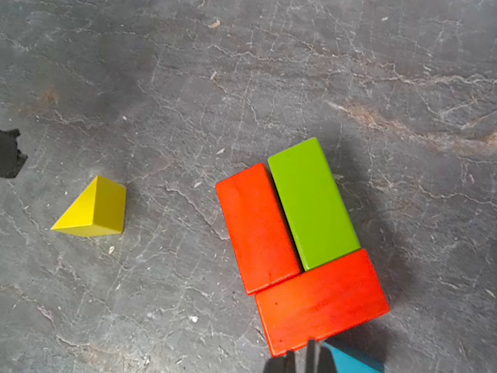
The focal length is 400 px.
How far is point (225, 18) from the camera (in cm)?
29.4
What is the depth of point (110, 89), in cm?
29.8
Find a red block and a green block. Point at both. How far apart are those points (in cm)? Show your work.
Red block: at (322, 303), depth ≈ 19.1 cm
Green block: at (322, 228), depth ≈ 20.2 cm
Difference across the image ≈ 3.2 cm
Depth difference = 20.2 − 19.1 = 1.1 cm
Straight-line distance = √(difference across the image² + depth difference²) = √(3.2² + 1.1²) = 3.4 cm
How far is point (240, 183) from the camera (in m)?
0.219
